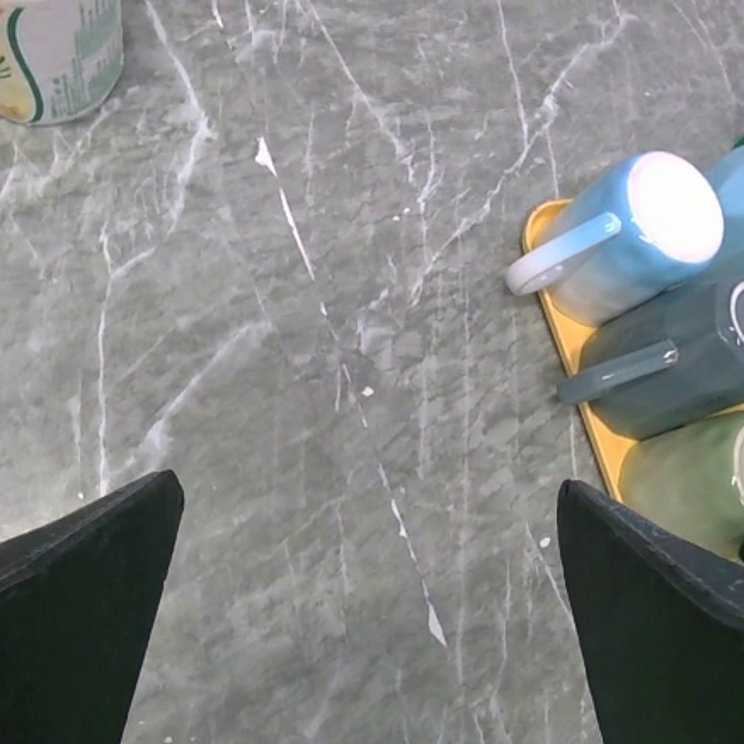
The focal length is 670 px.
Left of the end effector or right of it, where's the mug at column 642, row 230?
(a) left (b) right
b

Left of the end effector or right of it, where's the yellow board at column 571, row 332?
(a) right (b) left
a

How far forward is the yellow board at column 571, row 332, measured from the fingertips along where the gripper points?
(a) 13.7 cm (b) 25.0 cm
b

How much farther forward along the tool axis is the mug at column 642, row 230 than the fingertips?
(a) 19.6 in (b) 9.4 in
b

